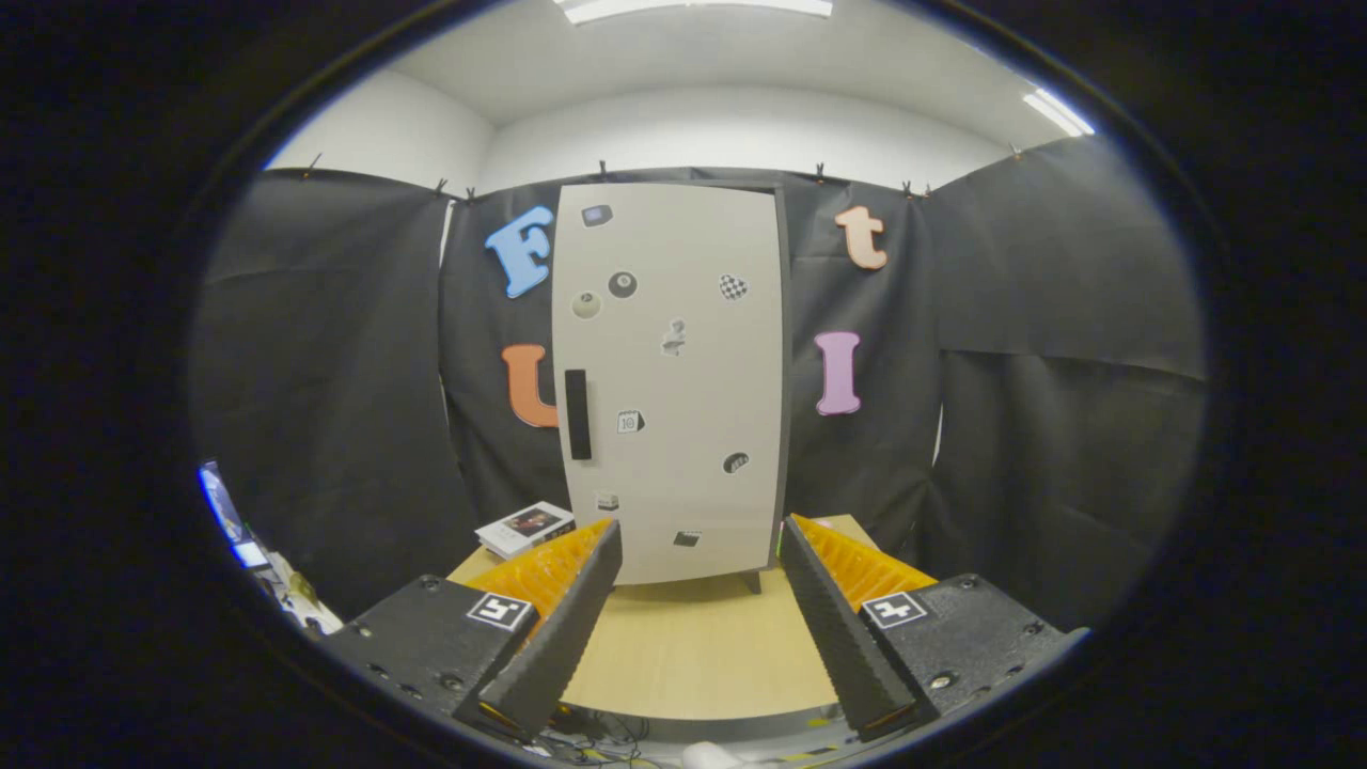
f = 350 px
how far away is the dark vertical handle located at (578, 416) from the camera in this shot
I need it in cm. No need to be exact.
~51 centimetres
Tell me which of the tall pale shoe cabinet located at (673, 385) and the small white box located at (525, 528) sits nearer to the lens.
the tall pale shoe cabinet
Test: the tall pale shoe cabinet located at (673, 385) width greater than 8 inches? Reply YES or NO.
YES
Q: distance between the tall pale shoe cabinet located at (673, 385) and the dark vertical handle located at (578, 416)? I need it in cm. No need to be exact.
~16 centimetres
